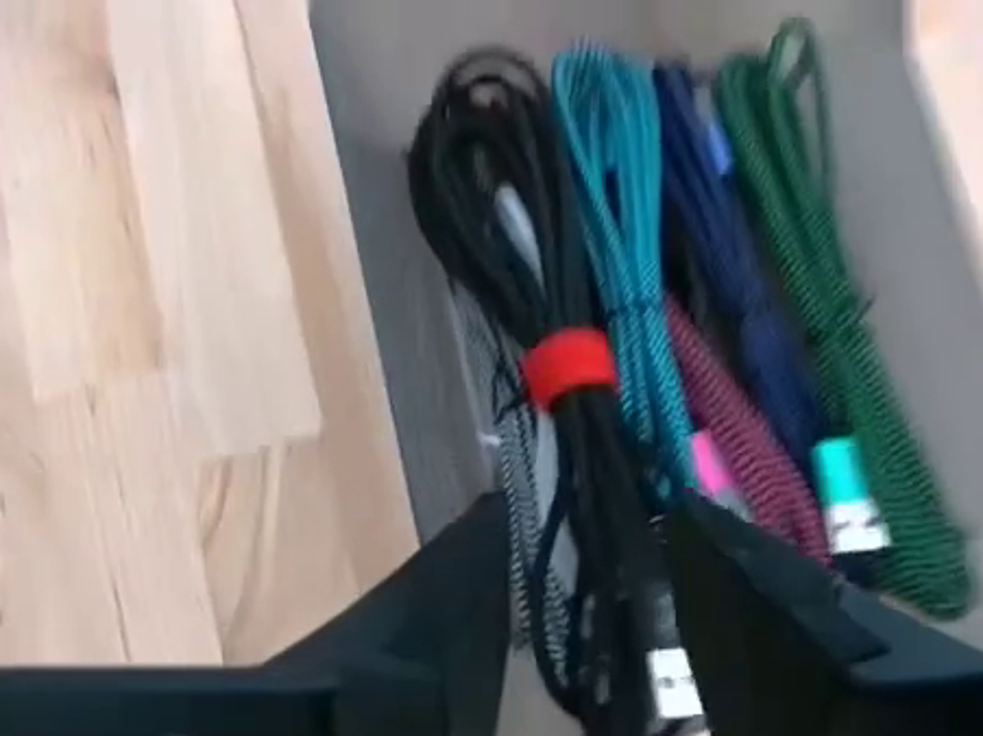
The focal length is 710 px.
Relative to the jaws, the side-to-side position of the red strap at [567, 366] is 1 millimeter left.
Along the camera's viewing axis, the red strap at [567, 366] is 178 millimeters out.
